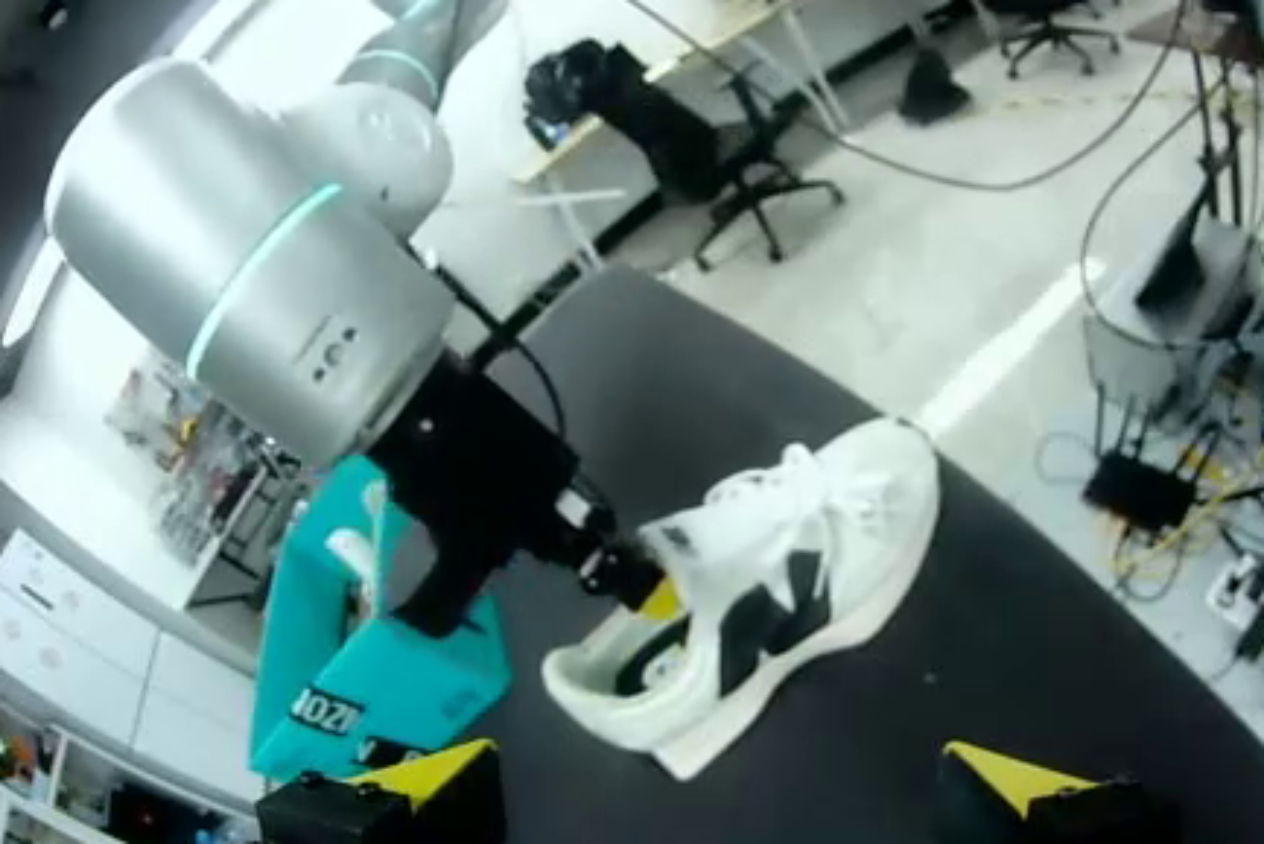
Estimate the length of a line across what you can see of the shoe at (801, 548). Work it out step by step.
Physical size ≈ 28.4 cm
Edge pixels: (577, 723), (932, 447)
Size in the image = √((932 − 577)² + (723 − 447)²) = 450 px
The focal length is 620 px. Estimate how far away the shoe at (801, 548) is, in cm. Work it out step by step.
Depth = focal length × physical size ÷ size in the image = 620 × 28.4 ÷ 450 = 39.1 cm
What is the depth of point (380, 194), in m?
0.221
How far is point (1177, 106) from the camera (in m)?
1.514
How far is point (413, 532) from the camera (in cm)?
27.6
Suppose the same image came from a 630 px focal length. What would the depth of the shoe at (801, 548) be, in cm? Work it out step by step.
Depth = focal length × physical size ÷ size in the image = 630 × 28.4 ÷ 450 = 39.8 cm
